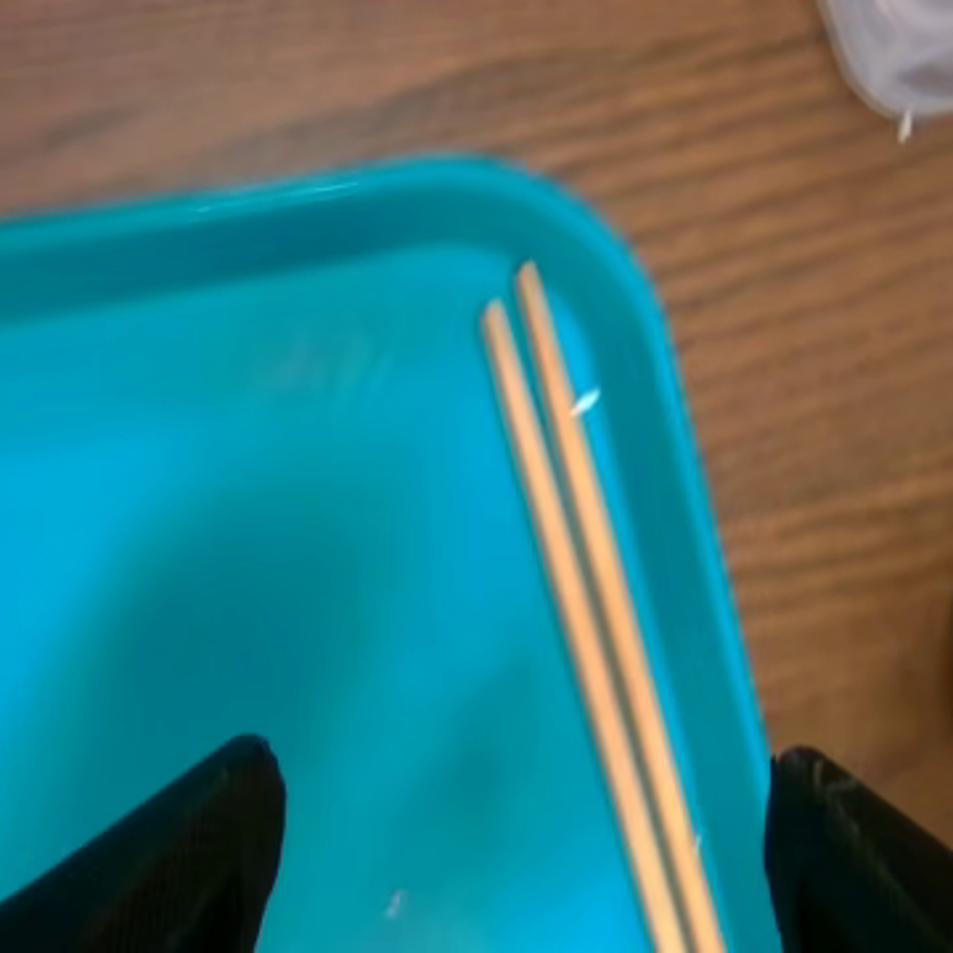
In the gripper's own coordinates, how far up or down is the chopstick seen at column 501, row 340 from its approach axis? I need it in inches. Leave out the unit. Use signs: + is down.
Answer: -0.6
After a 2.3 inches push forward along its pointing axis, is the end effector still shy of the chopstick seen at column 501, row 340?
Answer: yes
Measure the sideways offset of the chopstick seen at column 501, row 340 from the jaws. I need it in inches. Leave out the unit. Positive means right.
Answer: -0.2
